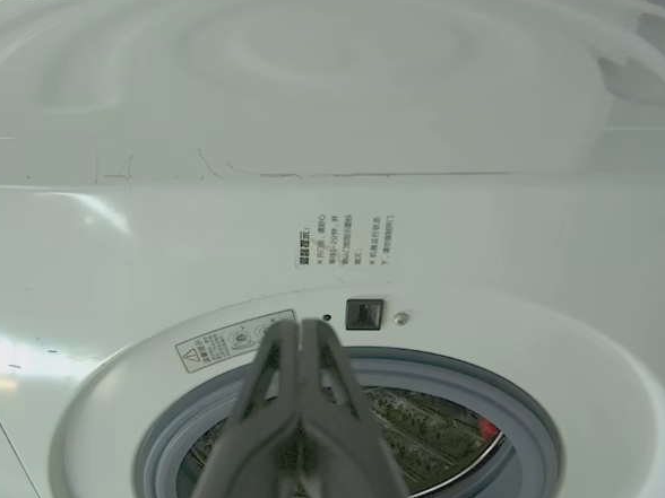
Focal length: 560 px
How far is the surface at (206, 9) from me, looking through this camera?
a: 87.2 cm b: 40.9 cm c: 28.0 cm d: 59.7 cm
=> d: 59.7 cm
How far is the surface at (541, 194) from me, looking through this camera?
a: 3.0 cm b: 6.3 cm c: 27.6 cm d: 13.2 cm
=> c: 27.6 cm
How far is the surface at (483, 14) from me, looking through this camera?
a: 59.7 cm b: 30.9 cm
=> a: 59.7 cm
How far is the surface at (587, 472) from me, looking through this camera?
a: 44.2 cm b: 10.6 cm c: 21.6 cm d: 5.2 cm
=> a: 44.2 cm
